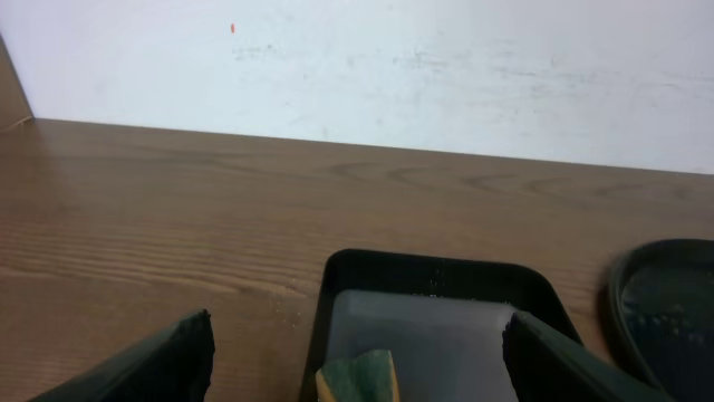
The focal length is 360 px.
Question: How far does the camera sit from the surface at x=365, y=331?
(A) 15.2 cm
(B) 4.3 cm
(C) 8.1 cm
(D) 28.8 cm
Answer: D

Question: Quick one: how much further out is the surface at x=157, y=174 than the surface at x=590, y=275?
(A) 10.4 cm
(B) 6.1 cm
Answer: A

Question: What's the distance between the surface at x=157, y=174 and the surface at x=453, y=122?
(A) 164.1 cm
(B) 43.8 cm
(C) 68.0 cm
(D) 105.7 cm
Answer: B

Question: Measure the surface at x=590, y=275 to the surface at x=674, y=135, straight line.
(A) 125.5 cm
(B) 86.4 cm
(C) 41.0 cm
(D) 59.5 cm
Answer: C

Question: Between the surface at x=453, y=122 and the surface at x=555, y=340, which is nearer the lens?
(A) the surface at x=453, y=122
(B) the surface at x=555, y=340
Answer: B

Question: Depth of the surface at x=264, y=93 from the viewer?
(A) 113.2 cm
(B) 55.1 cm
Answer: B

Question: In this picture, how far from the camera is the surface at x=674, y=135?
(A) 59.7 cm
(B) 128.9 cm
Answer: A

